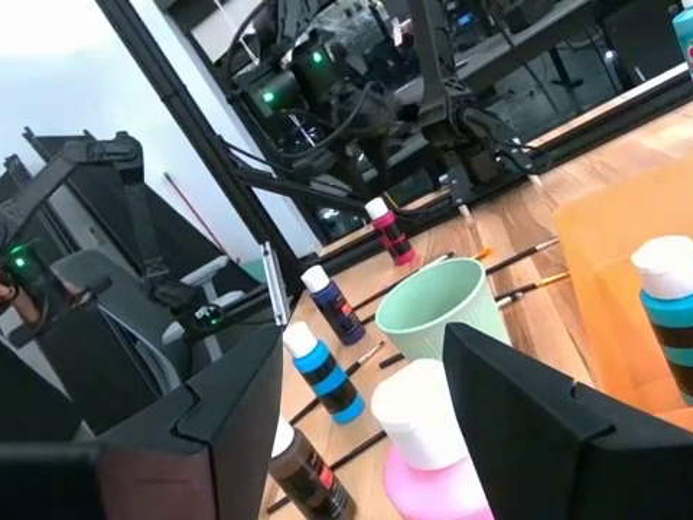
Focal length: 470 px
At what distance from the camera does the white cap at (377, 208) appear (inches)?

26.4 inches

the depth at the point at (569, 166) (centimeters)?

66.7 centimeters

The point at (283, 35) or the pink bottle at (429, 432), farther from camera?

the point at (283, 35)

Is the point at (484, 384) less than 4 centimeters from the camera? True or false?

false

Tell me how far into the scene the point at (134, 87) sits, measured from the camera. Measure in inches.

126.3 inches

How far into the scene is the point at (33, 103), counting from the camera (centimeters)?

293.2 centimeters

